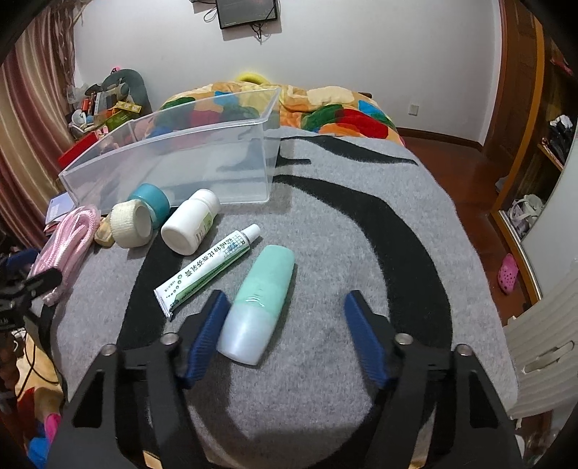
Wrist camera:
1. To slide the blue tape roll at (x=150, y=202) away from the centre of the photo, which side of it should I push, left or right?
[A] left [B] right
[B]
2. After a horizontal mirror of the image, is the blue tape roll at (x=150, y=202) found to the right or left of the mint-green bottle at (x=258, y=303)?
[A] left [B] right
[B]
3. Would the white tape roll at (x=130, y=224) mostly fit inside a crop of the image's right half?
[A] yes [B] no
[B]
